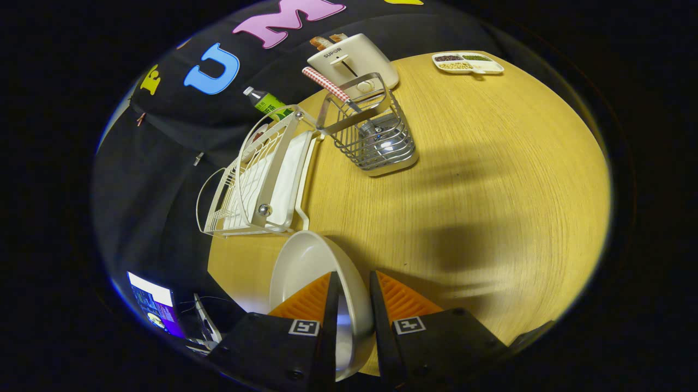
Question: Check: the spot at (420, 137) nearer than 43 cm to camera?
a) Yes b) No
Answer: a

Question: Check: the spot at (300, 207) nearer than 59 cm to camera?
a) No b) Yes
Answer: b

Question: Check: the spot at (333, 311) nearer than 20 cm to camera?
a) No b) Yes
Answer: b

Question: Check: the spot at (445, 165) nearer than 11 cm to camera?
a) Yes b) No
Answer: b

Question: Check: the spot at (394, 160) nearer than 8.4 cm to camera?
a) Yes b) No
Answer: b

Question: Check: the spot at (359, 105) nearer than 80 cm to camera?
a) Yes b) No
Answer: a

